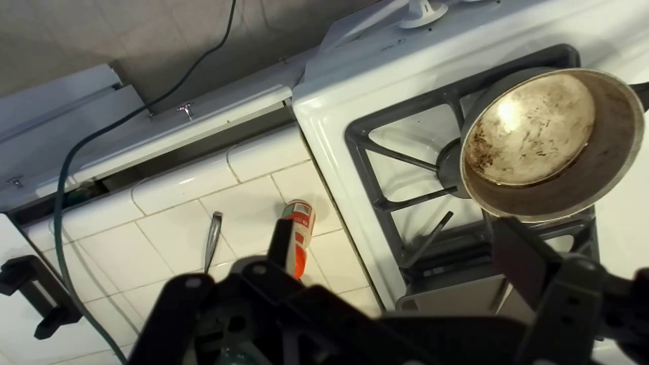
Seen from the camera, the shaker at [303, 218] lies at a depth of 18.2 inches.
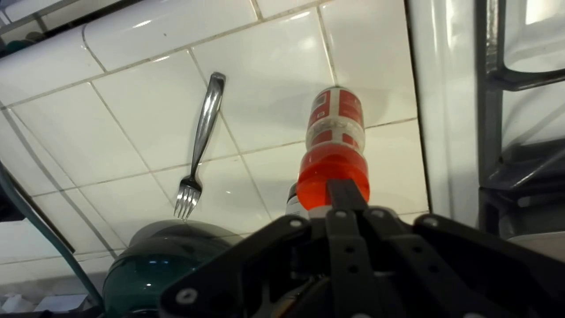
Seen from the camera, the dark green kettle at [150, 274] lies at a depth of 14.6 inches.
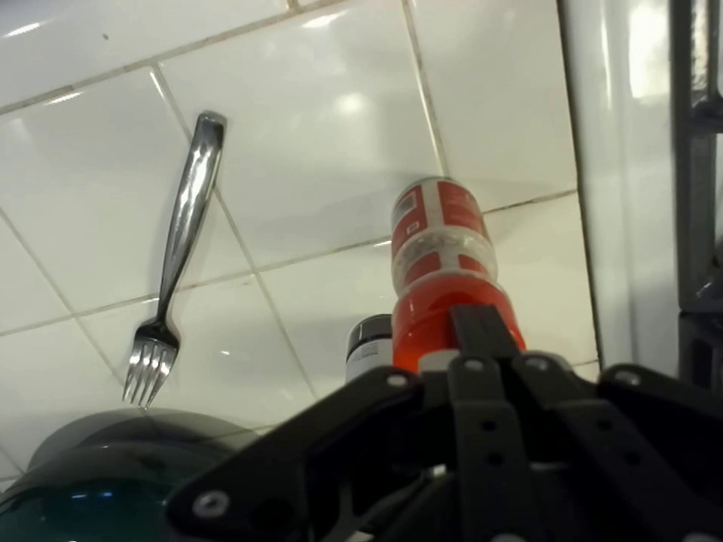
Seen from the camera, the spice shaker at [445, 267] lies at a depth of 7.5 inches.
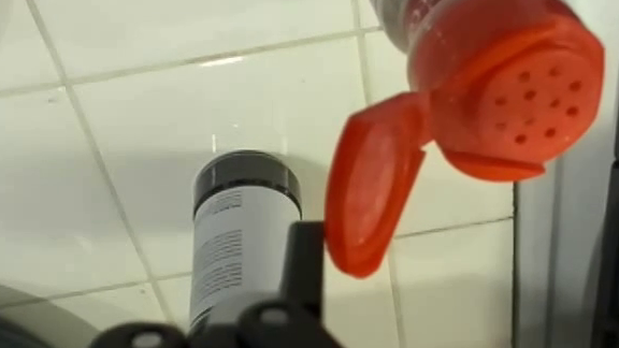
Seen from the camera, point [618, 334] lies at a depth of 15.9 inches.
